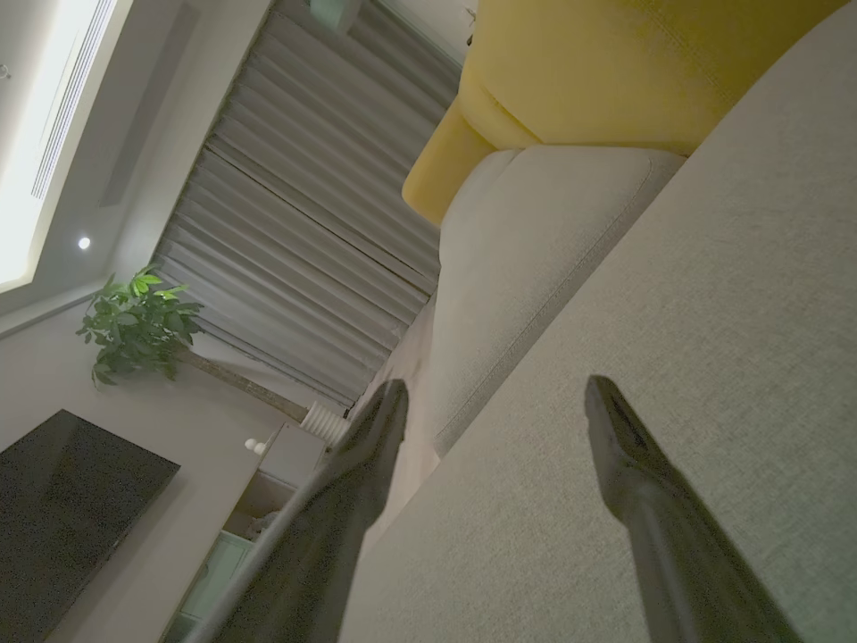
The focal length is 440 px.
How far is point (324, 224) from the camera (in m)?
3.508
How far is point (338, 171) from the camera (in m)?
3.366
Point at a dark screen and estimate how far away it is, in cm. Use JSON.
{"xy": [27, 517], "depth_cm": 190.9}
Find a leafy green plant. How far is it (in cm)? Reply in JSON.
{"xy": [137, 322], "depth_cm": 289.0}
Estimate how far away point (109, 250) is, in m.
3.401
